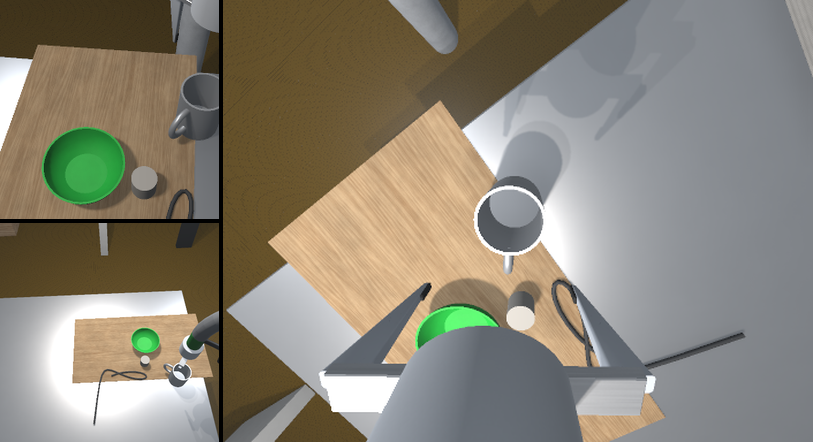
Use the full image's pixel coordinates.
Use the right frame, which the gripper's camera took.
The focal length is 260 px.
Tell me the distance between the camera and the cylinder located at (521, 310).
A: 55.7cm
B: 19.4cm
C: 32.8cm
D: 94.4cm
C
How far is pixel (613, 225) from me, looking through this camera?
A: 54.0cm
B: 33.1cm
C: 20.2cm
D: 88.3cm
B
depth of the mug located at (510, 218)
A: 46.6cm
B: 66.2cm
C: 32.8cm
C
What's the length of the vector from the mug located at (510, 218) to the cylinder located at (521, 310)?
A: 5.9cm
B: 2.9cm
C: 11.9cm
C
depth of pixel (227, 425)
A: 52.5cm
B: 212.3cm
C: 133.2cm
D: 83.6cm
C
